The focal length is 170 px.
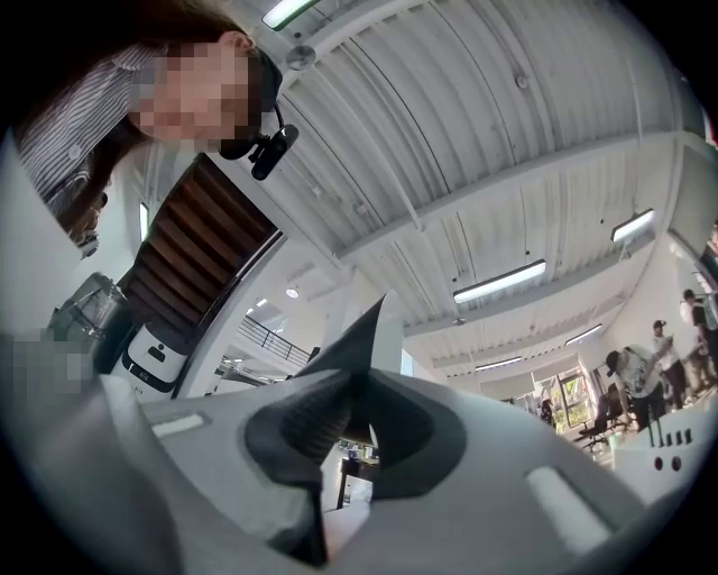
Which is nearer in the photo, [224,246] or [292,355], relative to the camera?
[224,246]

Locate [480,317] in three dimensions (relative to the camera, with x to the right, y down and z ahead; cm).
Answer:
(189.1, 48.3, 231.8)

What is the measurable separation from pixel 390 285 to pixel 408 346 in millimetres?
1544

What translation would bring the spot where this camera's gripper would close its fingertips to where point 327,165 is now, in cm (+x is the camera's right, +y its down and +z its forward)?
(-30.7, -119.1, 127.6)

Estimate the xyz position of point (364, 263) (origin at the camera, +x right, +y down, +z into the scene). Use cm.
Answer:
(4.6, -29.9, 216.4)

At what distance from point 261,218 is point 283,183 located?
486 mm

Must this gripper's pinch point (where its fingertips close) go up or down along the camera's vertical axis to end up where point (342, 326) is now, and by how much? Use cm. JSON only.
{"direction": "down", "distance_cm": 33.6}

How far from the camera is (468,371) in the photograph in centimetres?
462.8

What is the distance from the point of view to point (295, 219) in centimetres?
157.9

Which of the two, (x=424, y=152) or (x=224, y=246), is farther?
(x=224, y=246)

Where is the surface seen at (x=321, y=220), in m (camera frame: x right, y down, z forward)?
(-0.440, -0.743, 1.814)

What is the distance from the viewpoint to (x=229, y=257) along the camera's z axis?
1724mm

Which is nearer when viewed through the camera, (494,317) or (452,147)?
(452,147)

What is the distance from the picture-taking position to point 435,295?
239.0 centimetres

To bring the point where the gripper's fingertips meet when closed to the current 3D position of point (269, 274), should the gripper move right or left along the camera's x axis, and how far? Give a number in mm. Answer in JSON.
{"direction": "left", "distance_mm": 808}

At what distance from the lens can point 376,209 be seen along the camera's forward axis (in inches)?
64.76

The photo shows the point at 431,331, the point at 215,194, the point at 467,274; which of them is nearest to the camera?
the point at 215,194

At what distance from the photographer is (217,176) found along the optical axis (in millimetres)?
1351

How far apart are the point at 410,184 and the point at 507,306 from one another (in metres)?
2.299

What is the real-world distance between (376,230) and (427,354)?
3418 millimetres

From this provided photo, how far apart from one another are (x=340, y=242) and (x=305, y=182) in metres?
0.772

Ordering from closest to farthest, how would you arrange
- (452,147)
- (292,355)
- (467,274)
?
(452,147) < (467,274) < (292,355)

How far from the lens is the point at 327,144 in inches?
48.66

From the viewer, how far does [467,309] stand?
2501mm

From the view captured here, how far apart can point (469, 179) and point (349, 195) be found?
117.4 cm

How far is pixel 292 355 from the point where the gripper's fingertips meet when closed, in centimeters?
832.2

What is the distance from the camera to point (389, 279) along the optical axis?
2.291 meters
